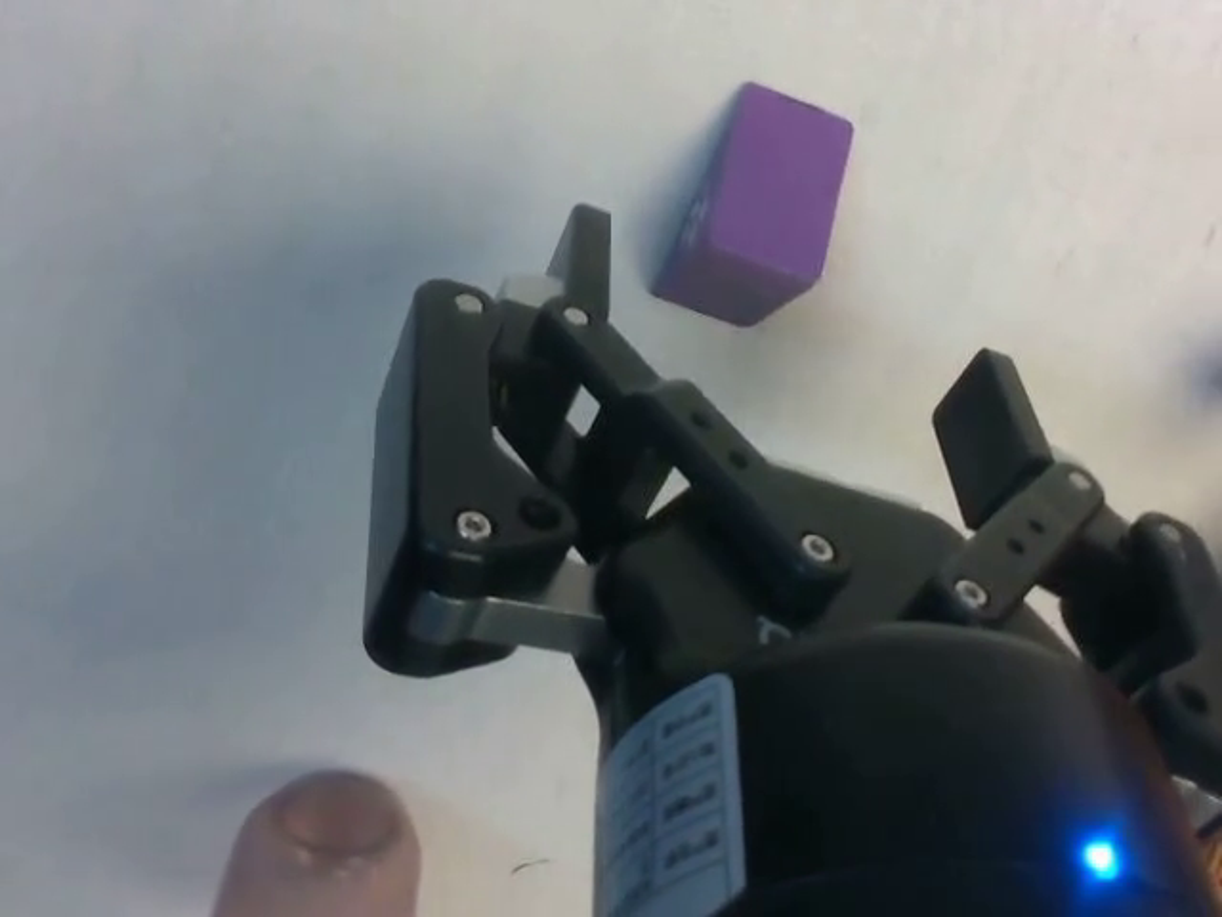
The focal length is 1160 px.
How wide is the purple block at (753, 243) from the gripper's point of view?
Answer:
0.03 m.
